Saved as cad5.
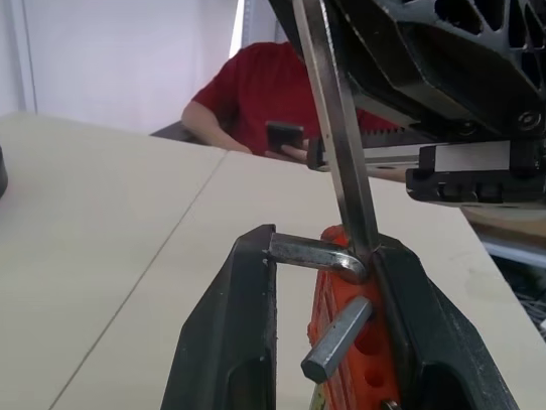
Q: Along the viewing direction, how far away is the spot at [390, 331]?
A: 67mm
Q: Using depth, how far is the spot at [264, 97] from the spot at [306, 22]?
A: 1016mm
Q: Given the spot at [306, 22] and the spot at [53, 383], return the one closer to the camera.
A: the spot at [306, 22]
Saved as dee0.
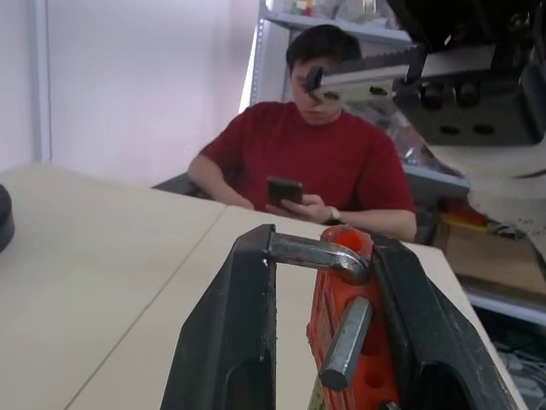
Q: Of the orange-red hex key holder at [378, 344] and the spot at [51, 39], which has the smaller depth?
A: the orange-red hex key holder at [378, 344]
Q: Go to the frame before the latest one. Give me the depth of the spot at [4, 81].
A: 851mm
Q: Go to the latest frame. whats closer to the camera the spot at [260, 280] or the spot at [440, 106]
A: the spot at [260, 280]
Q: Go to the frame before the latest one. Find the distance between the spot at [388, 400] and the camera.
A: 63mm
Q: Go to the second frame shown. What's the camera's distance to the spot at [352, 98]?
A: 142mm
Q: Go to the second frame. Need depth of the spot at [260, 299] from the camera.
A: 67mm
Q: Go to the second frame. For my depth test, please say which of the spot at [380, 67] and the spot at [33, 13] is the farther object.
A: the spot at [33, 13]
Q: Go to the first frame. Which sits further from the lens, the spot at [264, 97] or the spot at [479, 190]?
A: the spot at [264, 97]
